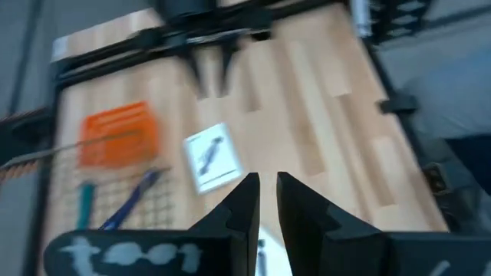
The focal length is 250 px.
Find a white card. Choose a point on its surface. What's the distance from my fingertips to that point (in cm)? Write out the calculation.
Where the fingertips would meet: pixel (270, 184), depth ≈ 11.0 cm
White card: pixel (215, 165), depth ≈ 45.9 cm
Ahead = object depth − fingertip depth = 45.9 − 11.0 = 34.9 cm
Right of the fingertips ≈ -6.8 cm
Down from the fingertips ≈ 2.7 cm
Total distance = √(ahead² + right² + down²) = √(34.9² + (-6.8)² + 2.7²) = 35.7 cm
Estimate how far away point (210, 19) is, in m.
0.31
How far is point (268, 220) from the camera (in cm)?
41.9
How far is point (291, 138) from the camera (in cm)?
46.3
